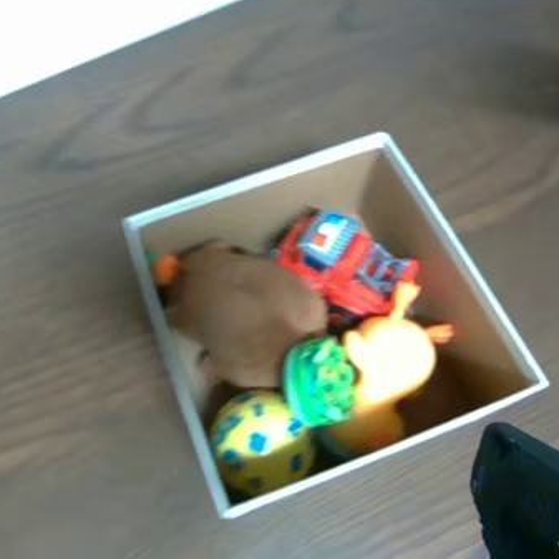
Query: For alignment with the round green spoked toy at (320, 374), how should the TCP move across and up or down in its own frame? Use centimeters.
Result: Shift 6.5 cm right and 12.1 cm down.
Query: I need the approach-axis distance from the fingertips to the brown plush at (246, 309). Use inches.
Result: Around 8.4 in to go.
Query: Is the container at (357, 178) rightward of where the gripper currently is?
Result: yes
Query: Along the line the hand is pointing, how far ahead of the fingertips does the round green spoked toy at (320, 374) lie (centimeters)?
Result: Still 17.8 cm.
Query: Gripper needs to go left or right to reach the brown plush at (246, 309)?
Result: I'm going with right.
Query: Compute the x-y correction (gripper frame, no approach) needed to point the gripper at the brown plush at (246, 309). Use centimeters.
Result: Move the gripper 2.4 cm right and 10.0 cm down.
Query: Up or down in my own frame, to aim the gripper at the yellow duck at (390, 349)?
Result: For pointing at the yellow duck at (390, 349), the required vertical shift in the tool frame is down.
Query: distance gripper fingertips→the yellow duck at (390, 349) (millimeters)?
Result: It's 267 mm.
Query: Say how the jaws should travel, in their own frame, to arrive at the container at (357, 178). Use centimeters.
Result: The fingertips will meet the container at (357, 178) after a gripper-frame move of 11.0 cm right, 4.7 cm down and 31.2 cm forward.
